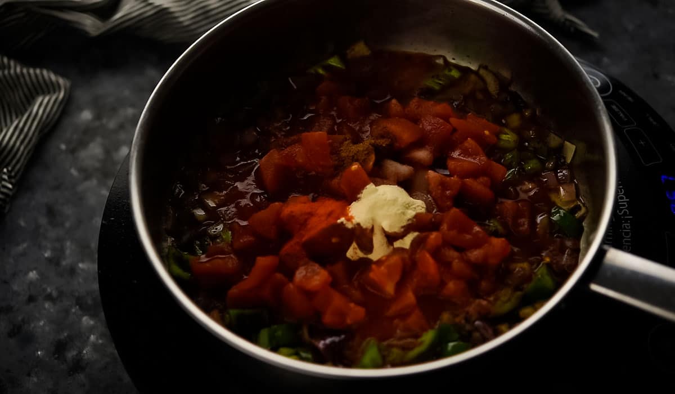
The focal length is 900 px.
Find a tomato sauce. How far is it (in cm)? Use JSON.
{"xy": [327, 165], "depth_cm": 42.1}
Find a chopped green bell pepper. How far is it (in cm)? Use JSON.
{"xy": [245, 319], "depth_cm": 38.0}
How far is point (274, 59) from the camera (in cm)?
47.3
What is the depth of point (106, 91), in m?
0.547
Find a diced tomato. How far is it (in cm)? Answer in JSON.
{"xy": [428, 110], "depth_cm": 43.9}
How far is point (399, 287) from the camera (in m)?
0.384
